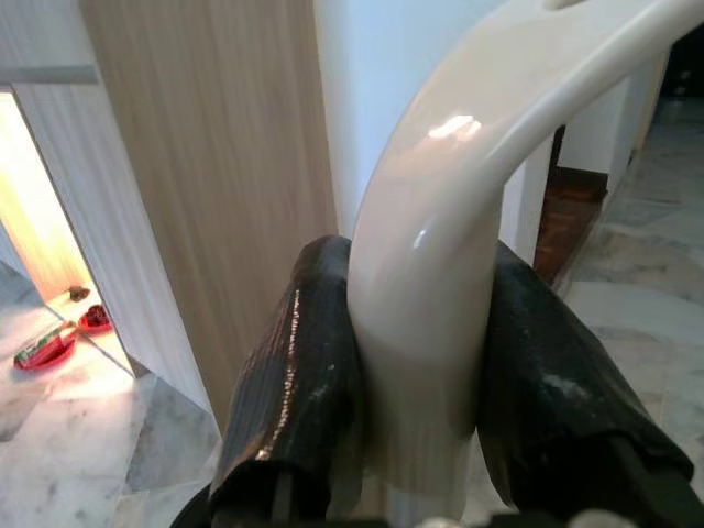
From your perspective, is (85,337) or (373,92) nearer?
(373,92)

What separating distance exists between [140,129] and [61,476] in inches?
30.86

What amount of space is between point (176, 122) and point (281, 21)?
282mm

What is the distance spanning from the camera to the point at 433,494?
0.247ft

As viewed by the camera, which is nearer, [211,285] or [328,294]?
[328,294]

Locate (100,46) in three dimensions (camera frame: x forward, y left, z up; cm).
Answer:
(59.0, 33.4, 27.7)

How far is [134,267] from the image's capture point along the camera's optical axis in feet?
2.76

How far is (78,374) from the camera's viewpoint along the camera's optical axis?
48.48 inches

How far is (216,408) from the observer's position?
3.018ft

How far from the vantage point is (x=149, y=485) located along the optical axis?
91.3 cm

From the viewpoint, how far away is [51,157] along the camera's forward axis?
0.88 meters

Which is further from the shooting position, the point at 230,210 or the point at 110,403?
the point at 110,403

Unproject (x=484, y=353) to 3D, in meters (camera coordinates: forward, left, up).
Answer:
(0.065, -0.019, -0.014)

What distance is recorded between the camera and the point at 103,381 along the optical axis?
1.20 meters

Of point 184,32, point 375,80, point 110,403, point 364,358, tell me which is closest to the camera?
point 364,358

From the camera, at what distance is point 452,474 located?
7.5 centimetres

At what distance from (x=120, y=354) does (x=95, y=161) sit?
732 millimetres

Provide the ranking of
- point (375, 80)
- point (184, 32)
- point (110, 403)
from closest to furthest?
point (184, 32), point (375, 80), point (110, 403)

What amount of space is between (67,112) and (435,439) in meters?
0.86

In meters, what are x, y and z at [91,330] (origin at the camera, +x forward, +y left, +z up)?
(1.365, 0.802, -0.230)

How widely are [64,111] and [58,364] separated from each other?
2.796 feet

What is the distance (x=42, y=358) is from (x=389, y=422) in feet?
4.96

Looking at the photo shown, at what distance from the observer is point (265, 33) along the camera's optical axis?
0.80m
